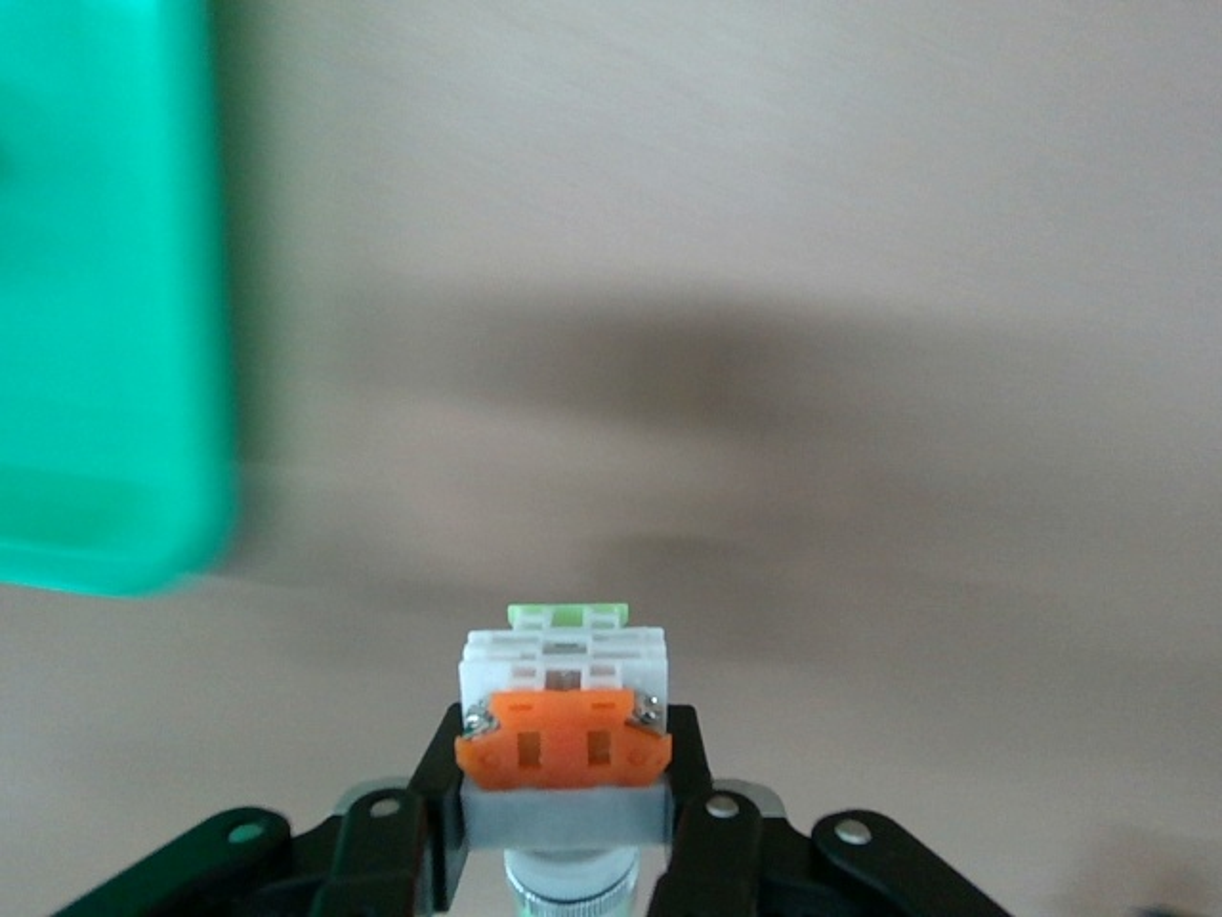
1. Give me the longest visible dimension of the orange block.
About 3.6 cm.
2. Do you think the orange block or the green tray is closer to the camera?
The orange block.
